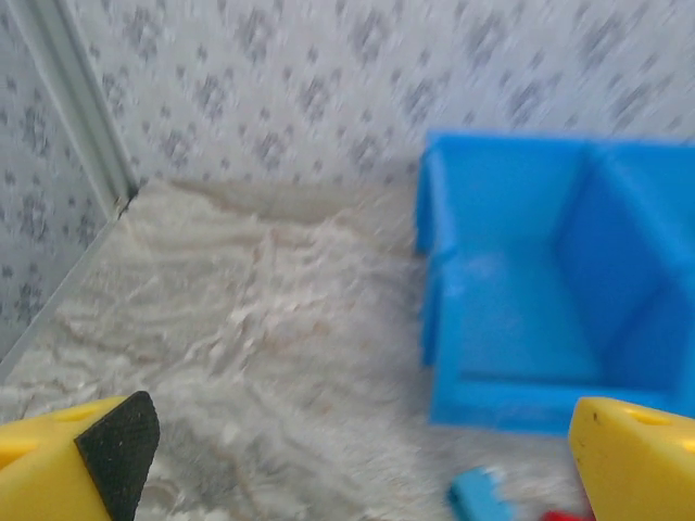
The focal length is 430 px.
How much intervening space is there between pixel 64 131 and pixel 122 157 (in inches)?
2.78

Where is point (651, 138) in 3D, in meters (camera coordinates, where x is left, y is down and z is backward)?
(-0.345, -0.142, -0.488)

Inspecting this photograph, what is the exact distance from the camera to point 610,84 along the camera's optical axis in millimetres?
450

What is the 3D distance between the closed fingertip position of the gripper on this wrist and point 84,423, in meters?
0.05

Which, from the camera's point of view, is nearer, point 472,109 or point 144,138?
point 472,109

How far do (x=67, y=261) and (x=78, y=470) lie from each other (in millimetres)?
484

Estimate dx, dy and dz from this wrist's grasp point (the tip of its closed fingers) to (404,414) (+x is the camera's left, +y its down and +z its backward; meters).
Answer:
(-0.035, 0.074, -0.209)

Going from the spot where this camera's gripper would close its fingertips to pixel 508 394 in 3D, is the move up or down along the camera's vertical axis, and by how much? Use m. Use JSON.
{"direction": "down", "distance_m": 0.045}

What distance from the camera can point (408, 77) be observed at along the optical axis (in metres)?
0.45

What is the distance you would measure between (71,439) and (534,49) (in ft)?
1.62

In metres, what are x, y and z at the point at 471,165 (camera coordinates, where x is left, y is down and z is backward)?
(-0.110, -0.089, -0.394)

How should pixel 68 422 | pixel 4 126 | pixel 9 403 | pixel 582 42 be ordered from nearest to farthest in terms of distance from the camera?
pixel 68 422 → pixel 9 403 → pixel 4 126 → pixel 582 42

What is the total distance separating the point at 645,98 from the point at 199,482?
557 millimetres

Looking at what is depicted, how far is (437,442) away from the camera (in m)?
0.29

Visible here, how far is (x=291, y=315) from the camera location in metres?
0.37

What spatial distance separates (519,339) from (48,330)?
393 mm

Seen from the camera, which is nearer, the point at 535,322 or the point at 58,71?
the point at 535,322

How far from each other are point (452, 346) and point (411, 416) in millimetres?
85

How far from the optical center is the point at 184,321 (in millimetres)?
363

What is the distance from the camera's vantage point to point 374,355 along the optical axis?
339 mm

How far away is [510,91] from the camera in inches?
18.07

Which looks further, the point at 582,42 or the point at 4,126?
the point at 582,42

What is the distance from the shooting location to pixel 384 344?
34.7 cm

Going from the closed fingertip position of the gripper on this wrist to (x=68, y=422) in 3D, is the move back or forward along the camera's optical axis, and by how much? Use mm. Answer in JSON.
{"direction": "back", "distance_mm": 17}

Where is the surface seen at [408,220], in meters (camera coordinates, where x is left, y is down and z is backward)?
(-0.062, -0.044, -0.470)

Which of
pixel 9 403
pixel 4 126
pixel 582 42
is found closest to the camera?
pixel 9 403

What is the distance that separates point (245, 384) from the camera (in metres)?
0.32
